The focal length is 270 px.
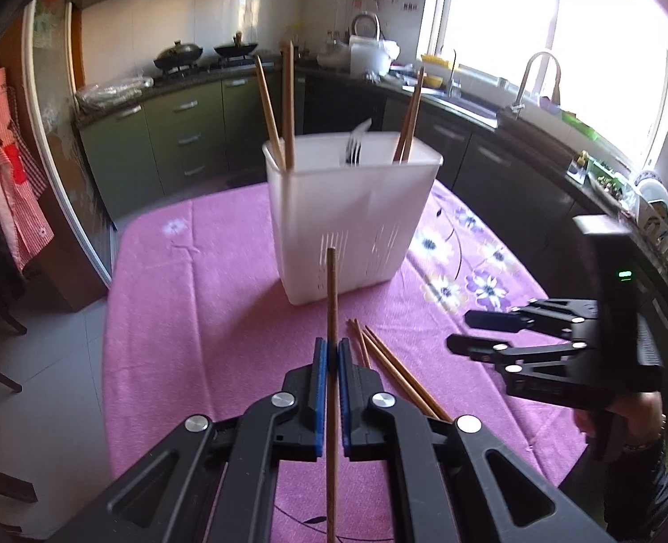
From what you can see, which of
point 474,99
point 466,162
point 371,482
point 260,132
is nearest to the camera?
point 371,482

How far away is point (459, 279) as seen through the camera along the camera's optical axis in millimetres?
338

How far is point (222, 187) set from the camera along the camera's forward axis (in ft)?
5.51

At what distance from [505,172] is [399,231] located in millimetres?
723

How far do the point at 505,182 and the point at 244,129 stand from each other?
4.995 ft

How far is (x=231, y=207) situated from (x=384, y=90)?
2.996 ft

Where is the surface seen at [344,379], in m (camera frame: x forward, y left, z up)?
(0.095, -0.004, -0.040)

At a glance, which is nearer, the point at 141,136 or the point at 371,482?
the point at 371,482

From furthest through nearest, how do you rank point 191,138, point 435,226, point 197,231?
1. point 191,138
2. point 435,226
3. point 197,231

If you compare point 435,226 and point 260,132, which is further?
point 260,132

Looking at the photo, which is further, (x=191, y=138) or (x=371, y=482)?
(x=191, y=138)

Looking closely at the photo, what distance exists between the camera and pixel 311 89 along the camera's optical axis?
49.70 inches

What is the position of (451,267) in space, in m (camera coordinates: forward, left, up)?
(0.351, -0.161, 0.006)

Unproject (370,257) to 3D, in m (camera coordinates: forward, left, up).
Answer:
(0.271, -0.036, 0.014)

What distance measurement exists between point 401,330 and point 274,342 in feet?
0.43

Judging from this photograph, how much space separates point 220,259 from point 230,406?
18.4 centimetres

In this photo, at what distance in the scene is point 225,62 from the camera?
1.33 metres

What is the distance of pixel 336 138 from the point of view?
21.4 cm

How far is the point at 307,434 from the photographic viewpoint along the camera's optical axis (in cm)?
6.6

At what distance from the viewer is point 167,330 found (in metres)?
0.25

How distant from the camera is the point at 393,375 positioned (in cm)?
24.2

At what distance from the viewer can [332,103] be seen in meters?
1.21

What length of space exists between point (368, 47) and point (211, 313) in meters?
1.37
